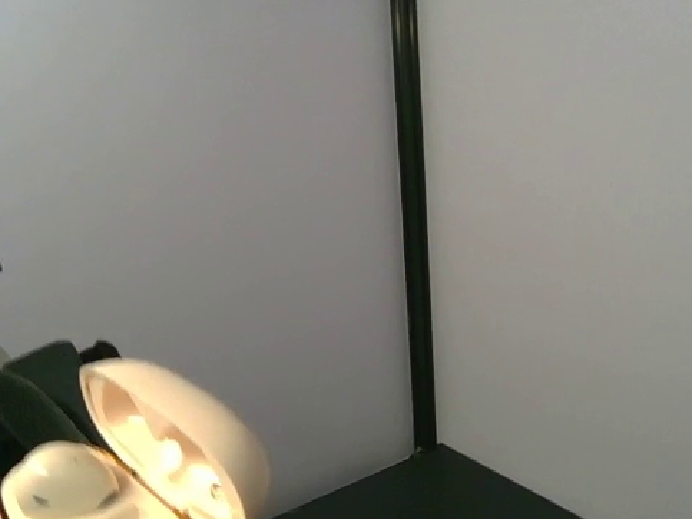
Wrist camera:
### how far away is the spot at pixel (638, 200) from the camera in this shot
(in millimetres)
675

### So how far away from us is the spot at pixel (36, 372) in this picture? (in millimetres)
171

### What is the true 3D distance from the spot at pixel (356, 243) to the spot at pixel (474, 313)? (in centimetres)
20.4

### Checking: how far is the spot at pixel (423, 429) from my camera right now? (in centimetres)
104.0

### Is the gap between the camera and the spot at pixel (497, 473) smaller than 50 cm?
No.

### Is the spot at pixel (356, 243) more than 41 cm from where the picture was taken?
Yes.

